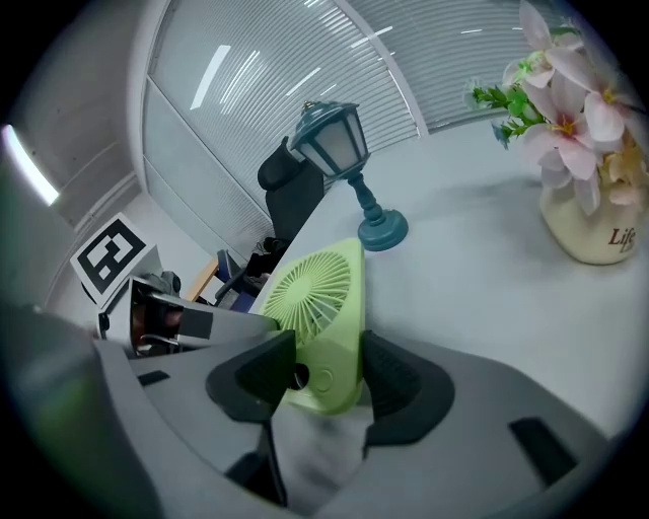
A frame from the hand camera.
Which has the larger distance to the camera, the surface at (280, 305) or the surface at (310, 389)?
=> When the surface at (280, 305) and the surface at (310, 389) are compared by camera distance, the farther is the surface at (280, 305).
Is it the case that the fan at pixel (315, 305) is closer to the camera than the surface at (203, 264)?
=> Yep.
At what distance from the camera does the surface at (418, 305) appear?
=> Looking through the camera, the surface at (418, 305) is about 12.6 centimetres away.
From where the camera sits, does the surface at (212, 247) lie nearer than the surface at (213, 315)?
=> Nope.
In this picture, how far from the camera is the surface at (278, 300)?
=> The estimated depth of the surface at (278, 300) from the camera is 14.4 centimetres.
how far apart the surface at (418, 305) and the fan at pixel (315, 305)
=> As the crow flies, the surface at (418, 305) to the fan at pixel (315, 305) is 9.3 centimetres.
I'd like to know the distance between the surface at (310, 389) and the surface at (278, 300).
=> From the surface at (310, 389) to the surface at (278, 300) it is 8.5 centimetres.
How much distance lies between the surface at (203, 264) and the surface at (213, 315), point to point?
=> A string stretched from the surface at (203, 264) to the surface at (213, 315) would measure 309.2 centimetres.
